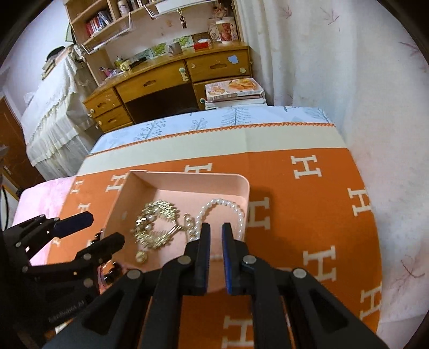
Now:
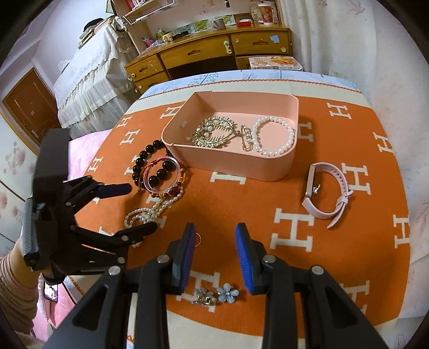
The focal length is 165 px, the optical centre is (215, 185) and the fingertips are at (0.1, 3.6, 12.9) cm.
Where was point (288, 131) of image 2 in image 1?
[237, 217]
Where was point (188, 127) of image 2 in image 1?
[130, 217]
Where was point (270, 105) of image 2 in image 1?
[216, 182]
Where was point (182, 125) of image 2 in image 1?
[123, 218]
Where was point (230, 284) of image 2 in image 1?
out of view
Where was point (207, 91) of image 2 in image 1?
[143, 171]
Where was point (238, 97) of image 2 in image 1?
[177, 177]
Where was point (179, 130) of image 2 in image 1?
[120, 224]
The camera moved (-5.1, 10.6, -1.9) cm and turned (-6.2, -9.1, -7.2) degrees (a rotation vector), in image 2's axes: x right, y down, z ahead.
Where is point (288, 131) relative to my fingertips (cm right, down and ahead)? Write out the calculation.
Match in image 1: (237, 217)
Lens distortion: too large to triangulate
Depth ≈ 21.5 cm
Right of the camera ≈ 10.8 cm
Down from the camera ≈ -7.9 cm
From the fingertips = (right, down, depth) - fingertips = (10.8, -7.9, 21.5) - (0.1, 3.6, 12.9) = (10.7, -11.5, 8.6) cm
Between the fingers? no
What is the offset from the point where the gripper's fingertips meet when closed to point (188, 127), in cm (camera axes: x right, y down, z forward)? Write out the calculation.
Match in image 1: (130, 217)
Lens distortion: too large to triangulate
Depth ≈ 26.3 cm
Right of the camera ≈ -4.5 cm
Down from the camera ≈ -9.7 cm
From the fingertips = (right, down, depth) - fingertips = (-4.5, -9.7, 26.3) - (0.1, 3.6, 12.9) = (-4.6, -13.3, 13.4) cm
Between the fingers? no
